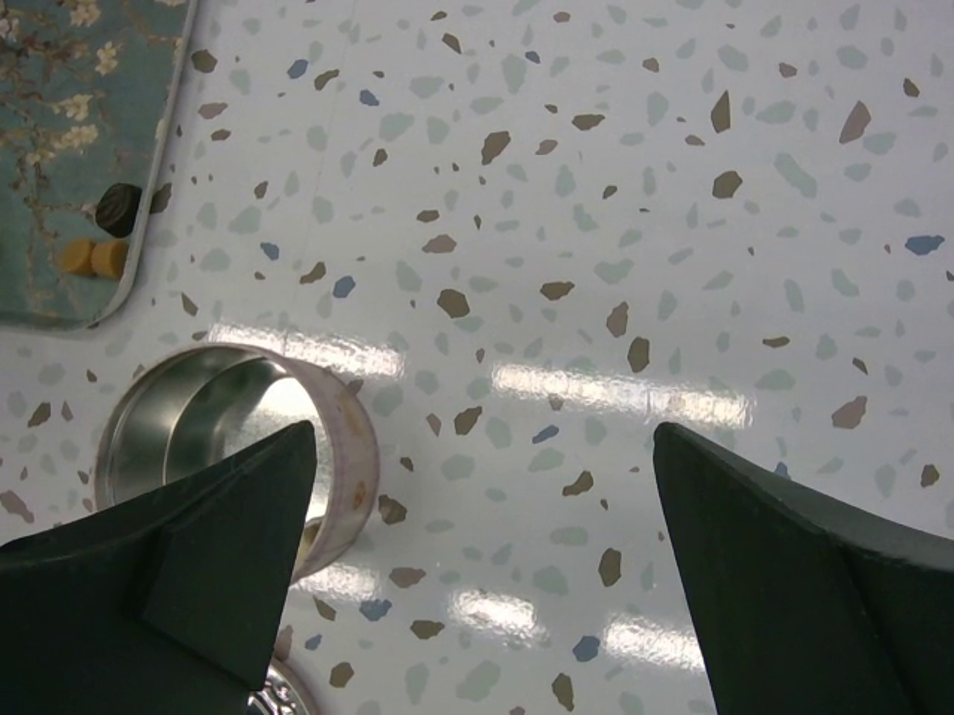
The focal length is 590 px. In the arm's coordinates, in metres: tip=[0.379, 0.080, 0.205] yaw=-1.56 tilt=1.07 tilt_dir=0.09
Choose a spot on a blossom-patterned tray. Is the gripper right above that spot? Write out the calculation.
Blossom-patterned tray: at (91, 67)
Spot straight below the gripper: (538, 460)
Offset right in the image ≈ -0.306 m
Offset up in the image ≈ 0.272 m
Image right, in the arm's axes = (cos(yaw), sin(yaw)) = (cos(-1.56), sin(-1.56)) = (0.011, -1.000)
Image up, in the arm's axes = (-sin(yaw), cos(yaw)) = (1.000, 0.011)
Move = offset right × image right + offset up × image up = -0.306 × (0.011, -1.000) + 0.272 × (1.000, 0.011) = (0.269, 0.309) m
New position = tip + move = (0.379, 0.080) + (0.269, 0.309) = (0.648, 0.389) m
Distance to move = √(0.269² + 0.309²) = 0.410 m
Lined up (within 0.02 m)? 0.410 ≥ 0.02, so no
